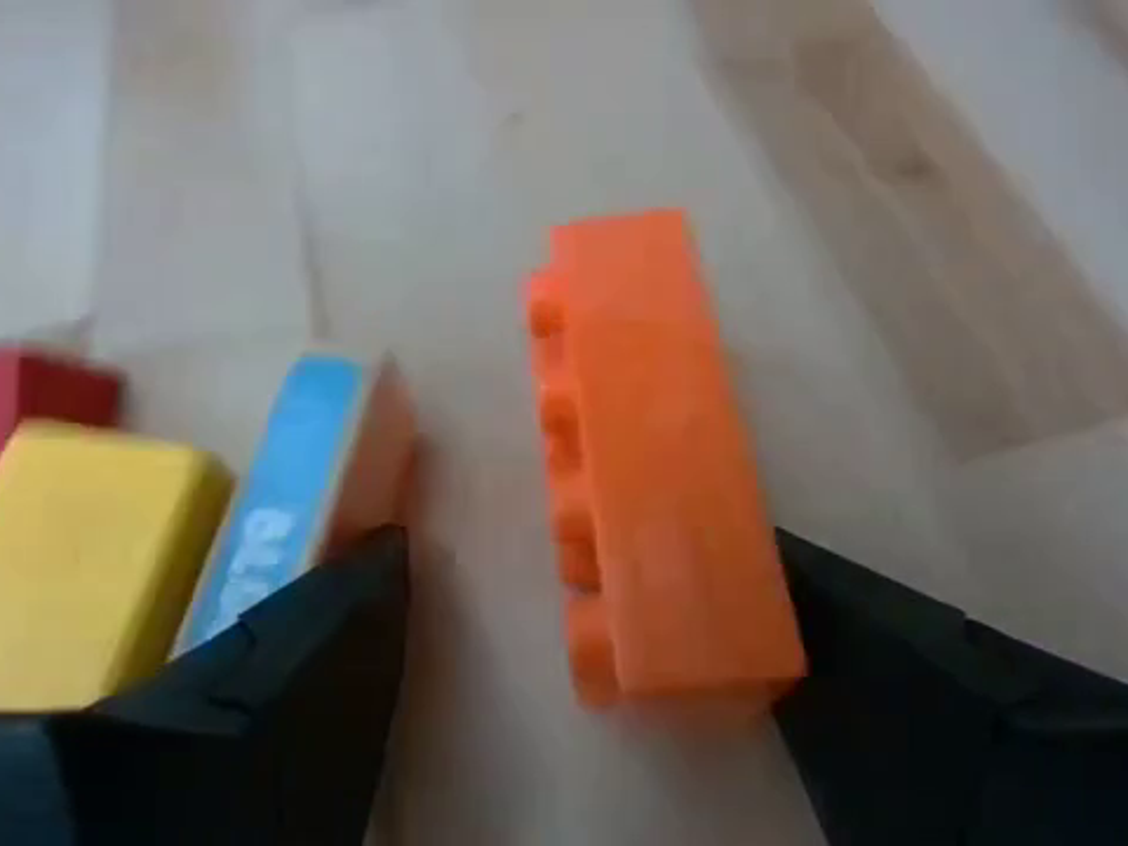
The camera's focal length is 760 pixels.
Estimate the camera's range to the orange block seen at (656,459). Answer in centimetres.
approx. 9.1 cm

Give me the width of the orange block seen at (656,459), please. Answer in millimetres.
approx. 25 mm

